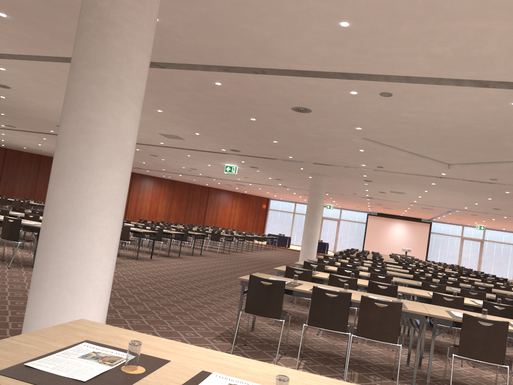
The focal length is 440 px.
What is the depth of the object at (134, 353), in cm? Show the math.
Opposite edges: (136, 340), (131, 365)
True size ≈ 11.2 cm
Apparent size = √((136 − 131)² + (365 − 340)²) = 25 px
Distance from the camera = focal length × true size / apparent size = 440 × 11.2 / 25 = 197.1 cm
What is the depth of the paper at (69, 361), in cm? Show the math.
Opposite edges: (24, 364), (126, 354)
True size ≈ 44.5 cm
Apparent size = √((126 − 24)² + (364 − 354)²) = 102 px
Distance from the camera = focal length × true size / apparent size = 440 × 44.5 / 102 = 192.0 cm
